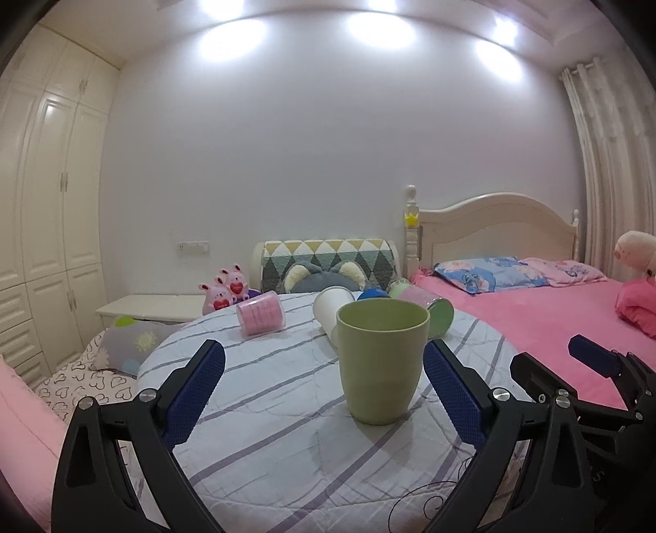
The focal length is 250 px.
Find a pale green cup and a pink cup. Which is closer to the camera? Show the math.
Pale green cup: pixel (381, 333), depth ≈ 16.8 cm
Pink cup: pixel (260, 313), depth ≈ 38.4 cm
Depths: 16.8 < 38.4
Closer to the camera: pale green cup
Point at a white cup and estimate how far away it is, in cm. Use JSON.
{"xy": [331, 298], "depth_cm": 38.3}
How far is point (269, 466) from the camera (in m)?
0.14
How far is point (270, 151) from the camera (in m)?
1.28
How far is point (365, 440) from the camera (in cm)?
17.2
